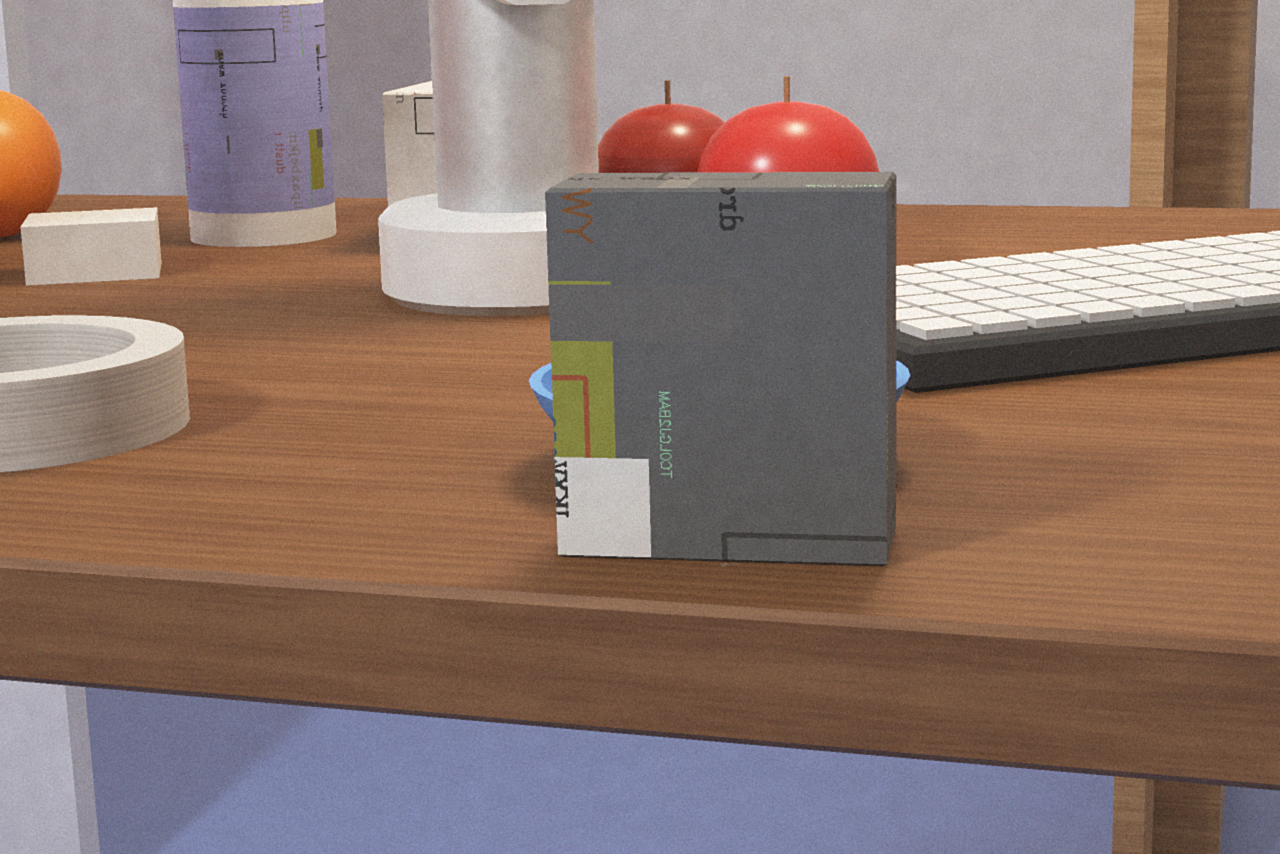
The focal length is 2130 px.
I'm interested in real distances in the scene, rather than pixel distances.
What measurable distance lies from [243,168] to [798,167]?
0.280 m

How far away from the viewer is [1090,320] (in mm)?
656

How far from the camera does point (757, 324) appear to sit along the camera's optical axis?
17.84 inches

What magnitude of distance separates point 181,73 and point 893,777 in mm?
1896

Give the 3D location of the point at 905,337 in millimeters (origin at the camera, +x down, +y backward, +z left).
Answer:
(-27, -640, -80)

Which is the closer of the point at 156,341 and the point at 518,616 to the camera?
the point at 518,616

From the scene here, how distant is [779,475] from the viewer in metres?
0.460

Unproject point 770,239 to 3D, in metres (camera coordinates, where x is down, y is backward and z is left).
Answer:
(-0.039, -0.448, -0.027)

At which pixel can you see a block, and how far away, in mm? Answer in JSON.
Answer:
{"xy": [91, 246], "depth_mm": 872}

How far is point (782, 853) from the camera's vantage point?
2.471 meters

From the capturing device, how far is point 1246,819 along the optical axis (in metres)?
2.530

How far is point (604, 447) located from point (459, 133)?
341 mm

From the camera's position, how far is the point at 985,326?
2.107 ft

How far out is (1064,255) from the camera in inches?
30.26

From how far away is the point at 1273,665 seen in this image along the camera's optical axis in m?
0.406

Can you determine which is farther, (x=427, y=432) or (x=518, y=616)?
(x=427, y=432)

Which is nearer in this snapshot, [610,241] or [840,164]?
[610,241]

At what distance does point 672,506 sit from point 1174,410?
19.6cm
